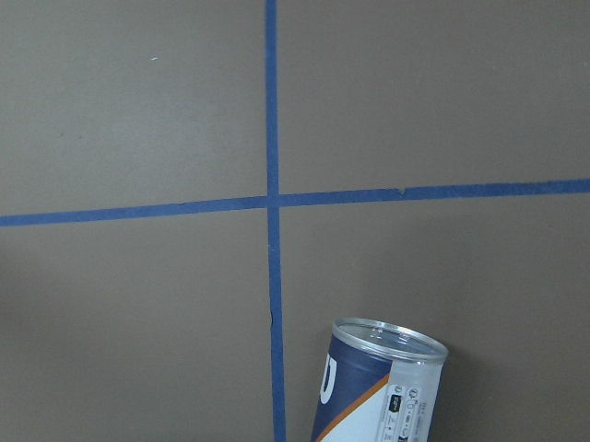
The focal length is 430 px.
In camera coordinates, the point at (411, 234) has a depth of 12.9 inches.
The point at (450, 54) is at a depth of 13.0 inches.
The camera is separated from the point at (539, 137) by 12.3 inches.
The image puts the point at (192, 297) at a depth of 14.4 inches.
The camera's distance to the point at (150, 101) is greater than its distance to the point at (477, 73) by 2.4 inches.
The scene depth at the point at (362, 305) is 13.1 inches.
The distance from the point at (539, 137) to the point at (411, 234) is 4.5 inches.
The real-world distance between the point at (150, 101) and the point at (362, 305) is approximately 10.2 inches.
